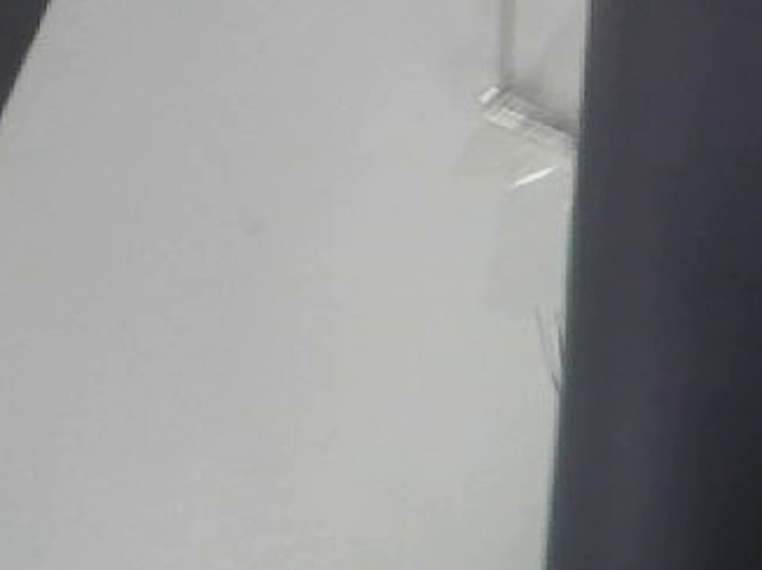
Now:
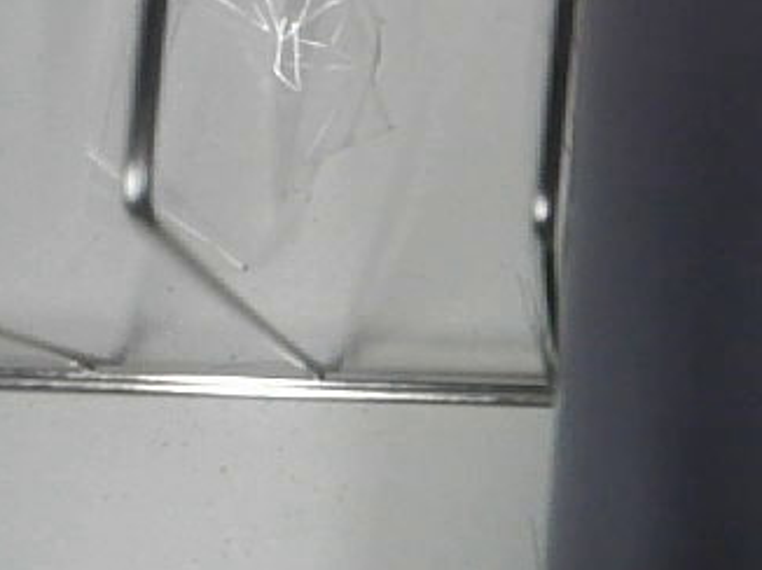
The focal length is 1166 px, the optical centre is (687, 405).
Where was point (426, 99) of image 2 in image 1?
out of view
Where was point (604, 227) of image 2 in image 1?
moved
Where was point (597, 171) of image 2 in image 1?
moved
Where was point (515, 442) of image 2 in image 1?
out of view
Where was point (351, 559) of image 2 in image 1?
out of view
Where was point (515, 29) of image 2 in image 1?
out of view
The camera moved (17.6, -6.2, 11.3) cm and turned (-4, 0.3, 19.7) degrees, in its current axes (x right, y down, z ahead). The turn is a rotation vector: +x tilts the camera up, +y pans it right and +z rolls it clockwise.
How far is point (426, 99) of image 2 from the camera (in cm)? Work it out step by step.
Same point in image 1: out of view, so can't triangulate
Depth ≈ 20.3 cm
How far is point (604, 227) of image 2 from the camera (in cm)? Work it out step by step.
Same point in image 1: it moved, so can't triangulate
Depth ≈ 9.5 cm
